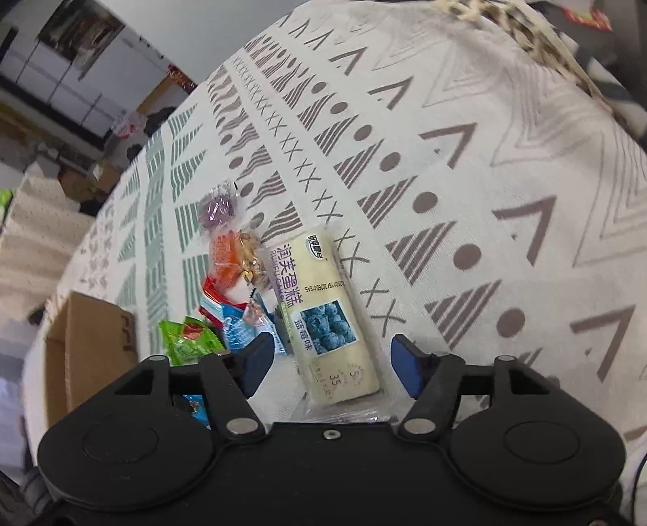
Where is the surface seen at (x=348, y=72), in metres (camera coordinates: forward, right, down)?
(0.262, 0.018, -0.197)

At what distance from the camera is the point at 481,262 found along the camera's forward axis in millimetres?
160

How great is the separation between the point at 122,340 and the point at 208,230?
0.169m

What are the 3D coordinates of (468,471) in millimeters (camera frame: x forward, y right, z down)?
(40, 24, 36)

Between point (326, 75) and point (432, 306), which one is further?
point (326, 75)

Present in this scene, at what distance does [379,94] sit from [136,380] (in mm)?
269

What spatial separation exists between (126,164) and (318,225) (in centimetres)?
219.4

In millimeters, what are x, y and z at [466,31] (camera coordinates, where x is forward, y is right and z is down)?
(173, 111, -193)

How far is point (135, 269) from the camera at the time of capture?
358mm

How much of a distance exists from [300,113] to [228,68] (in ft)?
0.854

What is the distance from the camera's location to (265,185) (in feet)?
0.891

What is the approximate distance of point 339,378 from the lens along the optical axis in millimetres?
167

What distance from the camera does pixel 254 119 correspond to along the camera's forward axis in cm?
31.3

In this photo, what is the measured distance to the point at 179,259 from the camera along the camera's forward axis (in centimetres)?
30.1

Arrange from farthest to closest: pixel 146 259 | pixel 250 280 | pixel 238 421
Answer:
pixel 146 259
pixel 250 280
pixel 238 421

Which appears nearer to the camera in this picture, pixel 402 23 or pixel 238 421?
pixel 238 421

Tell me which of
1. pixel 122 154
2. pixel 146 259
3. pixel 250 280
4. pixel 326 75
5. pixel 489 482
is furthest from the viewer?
pixel 122 154

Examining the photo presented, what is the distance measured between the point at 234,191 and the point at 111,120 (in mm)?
3256

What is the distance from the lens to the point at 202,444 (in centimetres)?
4.7

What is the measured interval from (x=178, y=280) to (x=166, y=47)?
4.301 ft

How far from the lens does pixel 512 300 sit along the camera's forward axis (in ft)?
0.477

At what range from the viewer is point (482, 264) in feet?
0.523
